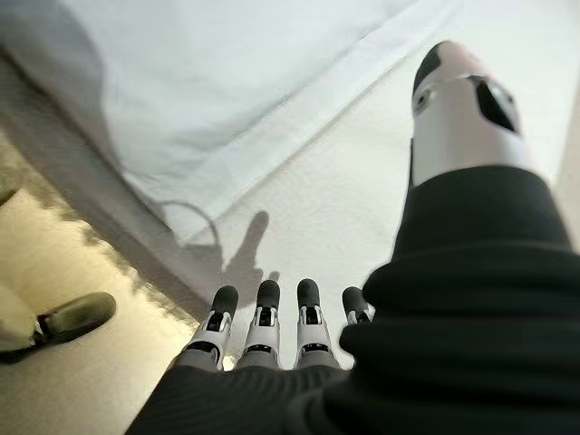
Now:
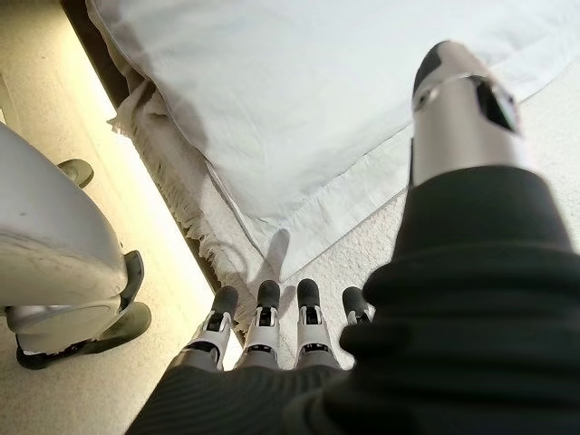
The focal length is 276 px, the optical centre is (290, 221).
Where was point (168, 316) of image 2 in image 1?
[132, 298]
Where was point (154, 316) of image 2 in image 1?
[118, 302]
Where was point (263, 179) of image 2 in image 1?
[188, 160]
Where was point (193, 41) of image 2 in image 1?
[94, 39]
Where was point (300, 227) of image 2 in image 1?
[229, 198]
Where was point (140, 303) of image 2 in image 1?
[103, 292]
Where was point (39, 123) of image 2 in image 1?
out of view
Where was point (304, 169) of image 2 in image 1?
[223, 146]
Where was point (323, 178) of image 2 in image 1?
[241, 153]
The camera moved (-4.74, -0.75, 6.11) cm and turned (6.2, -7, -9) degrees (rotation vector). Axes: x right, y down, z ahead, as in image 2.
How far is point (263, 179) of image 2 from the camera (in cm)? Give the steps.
Same point in image 1: (188, 160)
Lens distortion: small
With the camera's turn undone = (188, 160) rotated by (-6.2, 7, 9) degrees = (234, 180)
Disparity in x = 234 - 263 = -29 px
Pixels from centre = 234 - 290 = -56 px
Depth = (focal length × move right - pixels from centre × move ahead) / disparity = (276 × (-4.74) - (-56) × 6.11) / (-29) = (-1308.24 - (-342.16)) / (-29) = -966.08 / (-29) = 33.3 cm
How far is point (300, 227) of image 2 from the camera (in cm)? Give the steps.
Same point in image 1: (229, 198)
Lens distortion: small
With the camera's turn undone = (229, 198) rotated by (-6.2, 7, 9) degrees = (266, 222)
Disparity in x = 266 - 300 = -34 px
Pixels from centre = 266 - 290 = -24 px
Depth = (focal length × move right - pixels from centre × move ahead) / disparity = (276 × (-4.74) - (-24) × 6.11) / (-34) = (-1308.24 - (-146.64)) / (-34) = -1161.6 / (-34) = 34.2 cm
